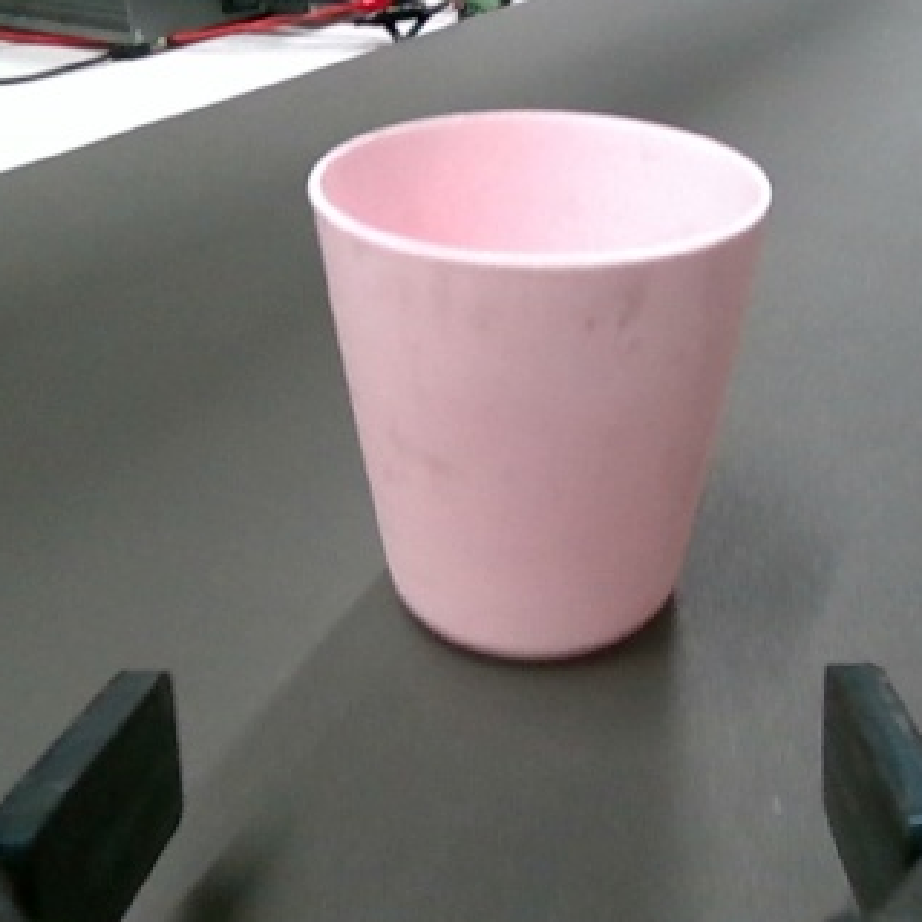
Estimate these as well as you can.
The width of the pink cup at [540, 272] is 2.4 inches.
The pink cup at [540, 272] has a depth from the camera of 6.1 inches.
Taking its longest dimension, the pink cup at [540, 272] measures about 4.0 inches.
